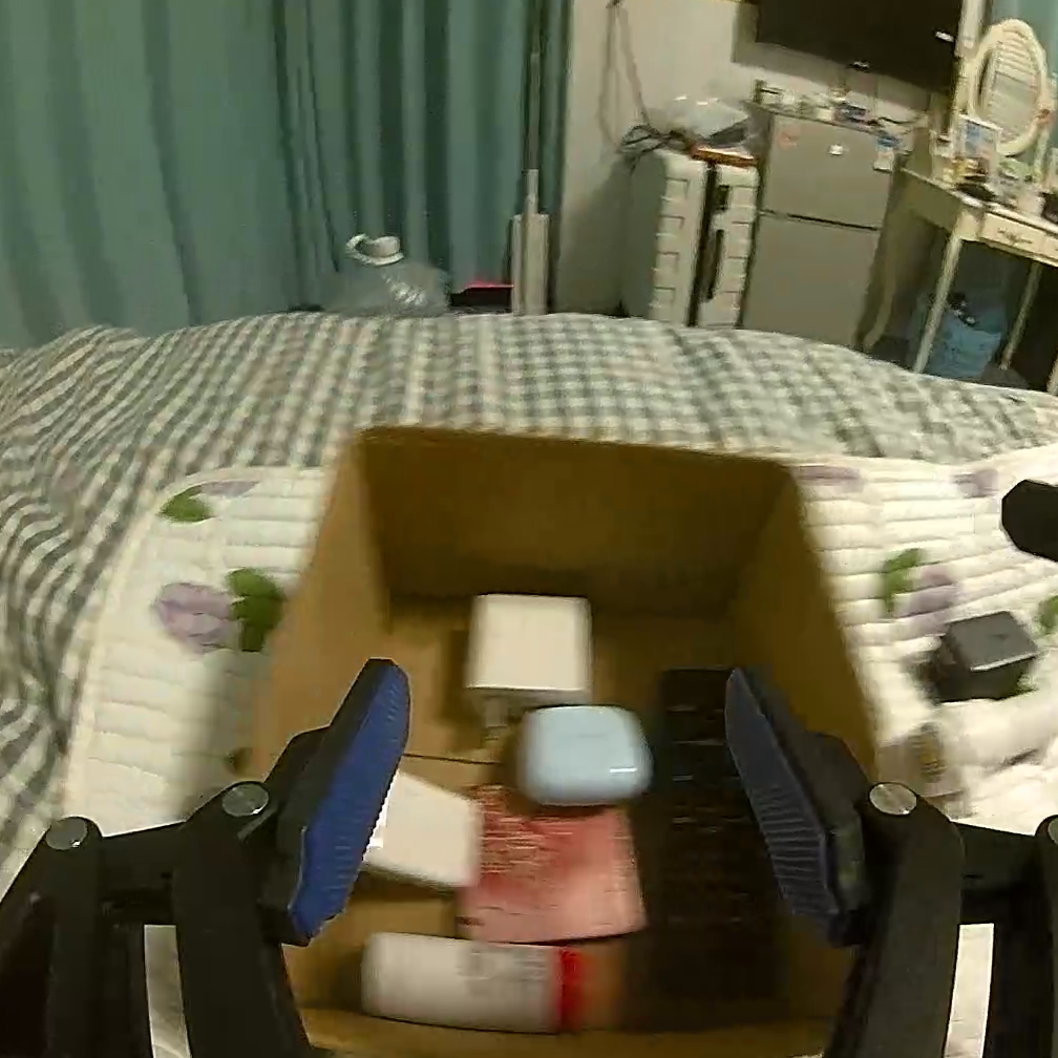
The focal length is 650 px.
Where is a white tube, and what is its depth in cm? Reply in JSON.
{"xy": [464, 977], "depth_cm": 17.6}
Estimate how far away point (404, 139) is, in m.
1.78
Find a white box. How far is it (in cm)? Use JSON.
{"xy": [427, 830], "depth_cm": 21.4}
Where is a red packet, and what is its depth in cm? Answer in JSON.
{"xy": [553, 862], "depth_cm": 22.7}
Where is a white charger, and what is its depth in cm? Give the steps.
Location: (529, 647)
Endpoints: (466, 653), (592, 653)
Span in the image = 592 - 466 = 126 px
Physical span ≈ 5.5 cm
Depth = focal length * physical span / span in the image = 650 * 5.5 / 126 = 28.4 cm
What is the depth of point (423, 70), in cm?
165.2
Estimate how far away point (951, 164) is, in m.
1.55
